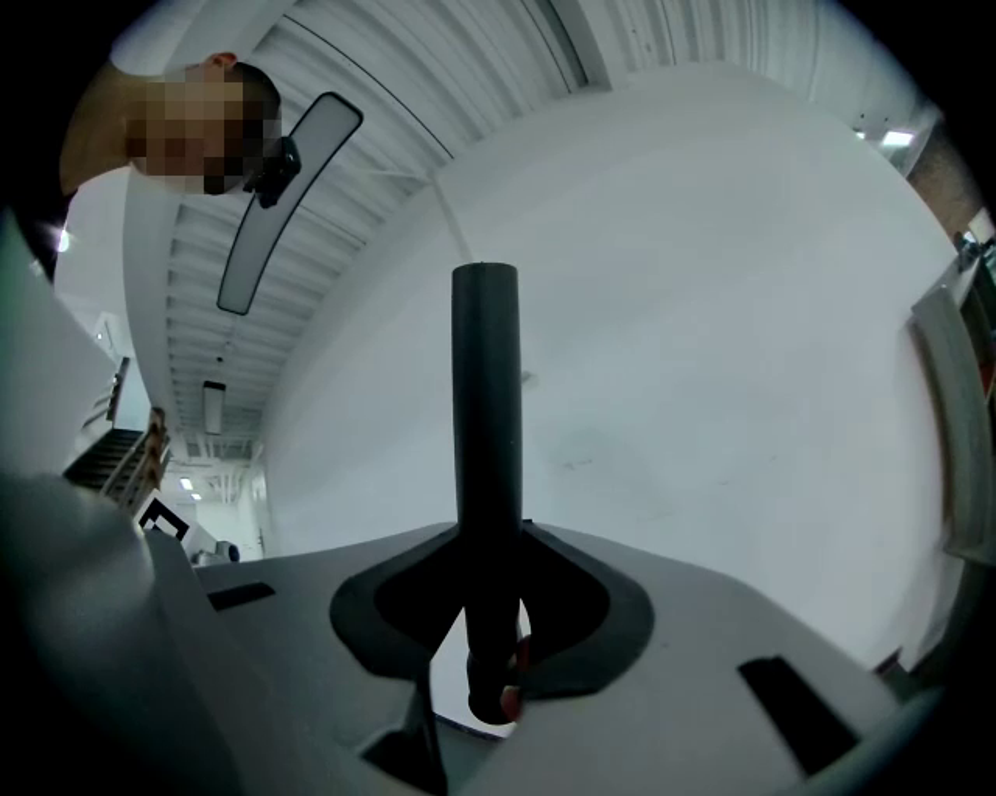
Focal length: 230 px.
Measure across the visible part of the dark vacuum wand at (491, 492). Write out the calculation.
Physical span ≈ 2.6 cm
Opposite edges: (458, 494), (520, 492)
Apparent span = √((520 - 458)² + (494 - 492)²) = 62 px
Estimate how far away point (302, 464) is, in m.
1.198
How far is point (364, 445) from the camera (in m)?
0.848
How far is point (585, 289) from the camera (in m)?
0.512
